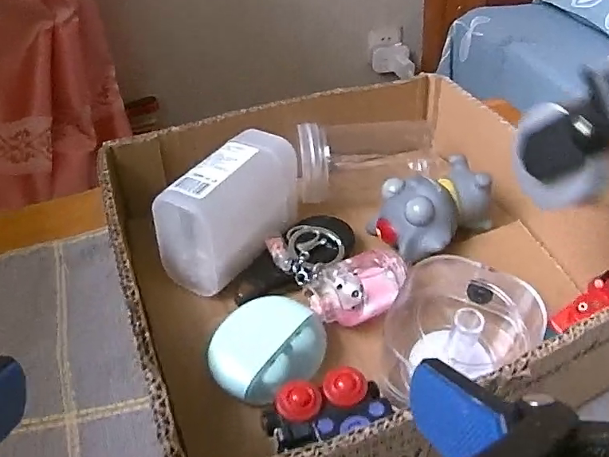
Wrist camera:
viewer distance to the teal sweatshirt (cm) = No teal sweatshirt in view.
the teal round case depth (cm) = 26.9
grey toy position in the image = (429, 210)
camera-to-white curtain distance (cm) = No white curtain in this image.
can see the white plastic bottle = Y.
